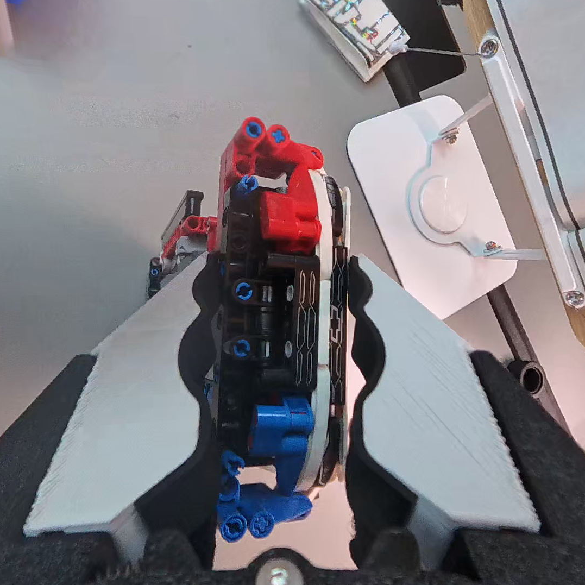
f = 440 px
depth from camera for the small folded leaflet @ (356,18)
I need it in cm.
45.8 cm
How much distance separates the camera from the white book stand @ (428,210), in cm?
47.4 cm
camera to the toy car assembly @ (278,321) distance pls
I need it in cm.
12.9 cm
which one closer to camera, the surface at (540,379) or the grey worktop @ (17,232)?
the grey worktop @ (17,232)
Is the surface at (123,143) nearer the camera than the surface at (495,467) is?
nope
